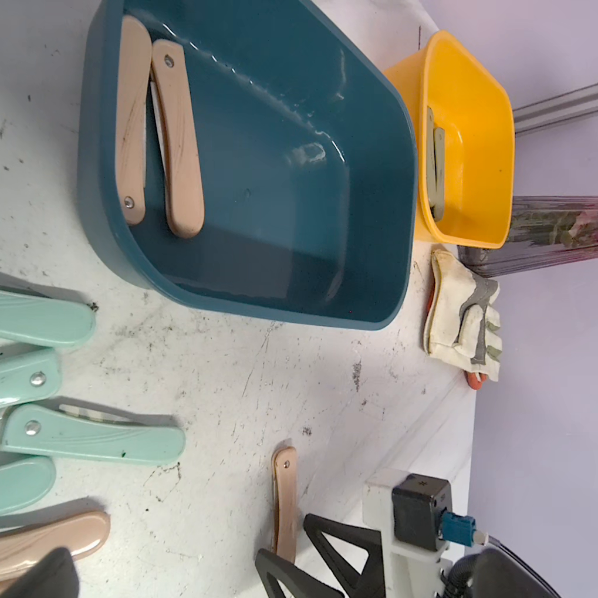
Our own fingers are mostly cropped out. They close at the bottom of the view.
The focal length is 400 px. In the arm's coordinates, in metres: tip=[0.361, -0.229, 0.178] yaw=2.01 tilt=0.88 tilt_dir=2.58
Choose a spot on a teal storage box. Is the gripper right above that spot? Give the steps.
Teal storage box: pixel (299, 253)
Going straight down, the gripper lands at: (69, 447)
Gap right in the image ≈ 0.172 m
Gap up in the image ≈ 0.112 m
Image right, in the arm's axes = (cos(yaw), sin(yaw)) = (cos(2.01), sin(2.01)) = (-0.425, 0.905)
Image up, in the arm's axes = (-sin(yaw), cos(yaw)) = (-0.905, -0.425)
Move = gap right · image right + gap up · image up = 0.172 · (-0.425, 0.905) + 0.112 · (-0.905, -0.425) = (-0.174, 0.108) m
New position = tip + move = (0.361, -0.229) + (-0.174, 0.108) = (0.187, -0.121) m
Distance to move = √((-0.174)² + 0.108²) = 0.205 m
Lined up (within 0.02 m)? 0.205 ≥ 0.02, so no
